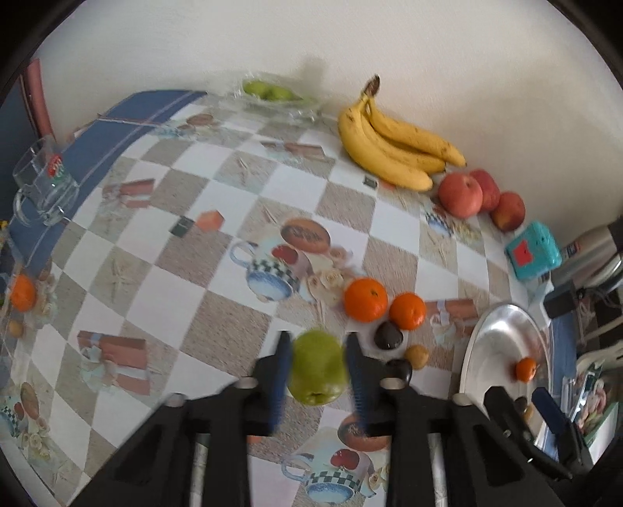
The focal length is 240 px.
Which is the more faraway one, the small brown fruit or the green apple?
small brown fruit
From this vantage point, how far off is the dark plum? Measure in cm.
20.0
Ignore everything else; how wide is the dark plum? Measure in cm.
2.6
Report the depth value at the checked tablecloth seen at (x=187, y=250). Measure in cm.
21.2
